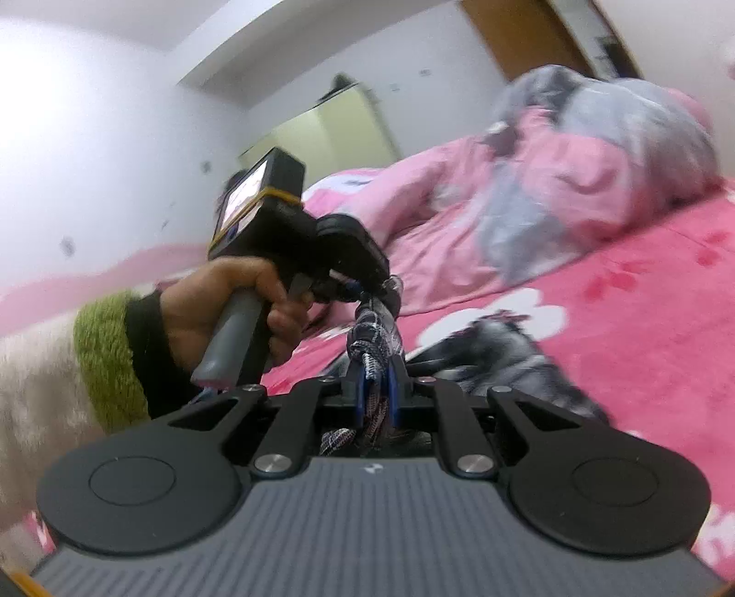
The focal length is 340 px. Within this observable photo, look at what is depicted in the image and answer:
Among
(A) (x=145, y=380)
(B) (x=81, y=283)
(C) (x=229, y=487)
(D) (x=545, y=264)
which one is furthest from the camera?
(B) (x=81, y=283)

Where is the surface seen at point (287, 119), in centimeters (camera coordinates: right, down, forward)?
(-80.3, -153.5, 277.3)

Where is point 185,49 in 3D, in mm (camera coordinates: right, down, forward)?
(-1599, -2006, 2015)

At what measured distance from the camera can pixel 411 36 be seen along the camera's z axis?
7.263ft

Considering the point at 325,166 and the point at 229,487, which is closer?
the point at 229,487

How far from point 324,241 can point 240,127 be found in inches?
113.87

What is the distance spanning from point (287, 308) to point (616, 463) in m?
0.20

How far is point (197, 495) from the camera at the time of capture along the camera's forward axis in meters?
0.04

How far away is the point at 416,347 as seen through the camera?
1.658 ft

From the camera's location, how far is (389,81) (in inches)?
94.38

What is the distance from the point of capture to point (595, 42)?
5.606ft

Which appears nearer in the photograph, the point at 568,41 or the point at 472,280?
the point at 472,280

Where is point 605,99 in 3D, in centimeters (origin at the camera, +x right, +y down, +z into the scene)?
(47.7, -39.1, 51.2)

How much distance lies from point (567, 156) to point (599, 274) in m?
0.25

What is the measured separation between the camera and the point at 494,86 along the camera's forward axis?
7.003 feet

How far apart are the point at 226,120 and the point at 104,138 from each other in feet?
4.09

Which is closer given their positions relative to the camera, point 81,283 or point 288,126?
point 81,283

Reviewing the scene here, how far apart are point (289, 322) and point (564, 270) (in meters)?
0.46

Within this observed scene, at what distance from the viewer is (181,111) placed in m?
1.95

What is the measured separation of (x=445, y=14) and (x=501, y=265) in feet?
8.66

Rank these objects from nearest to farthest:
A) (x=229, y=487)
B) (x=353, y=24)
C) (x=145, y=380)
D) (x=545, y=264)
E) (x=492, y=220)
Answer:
(x=229, y=487)
(x=145, y=380)
(x=545, y=264)
(x=492, y=220)
(x=353, y=24)

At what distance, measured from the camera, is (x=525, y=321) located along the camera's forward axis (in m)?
0.41

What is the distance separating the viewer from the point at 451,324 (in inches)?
20.88
